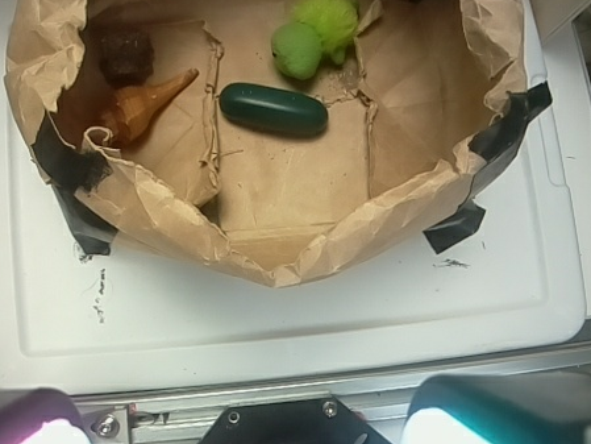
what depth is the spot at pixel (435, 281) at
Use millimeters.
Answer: 302 millimeters.
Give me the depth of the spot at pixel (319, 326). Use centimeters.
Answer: Estimated at 28.8 centimeters.
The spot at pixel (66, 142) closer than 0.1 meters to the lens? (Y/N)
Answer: N
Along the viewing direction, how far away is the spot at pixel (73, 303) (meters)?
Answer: Somewhere near 0.273 meters.
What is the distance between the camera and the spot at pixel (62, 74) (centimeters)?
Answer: I'd say 18.7 centimeters.
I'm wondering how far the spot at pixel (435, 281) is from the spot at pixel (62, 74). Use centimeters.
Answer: Somewhere around 25.2 centimeters.
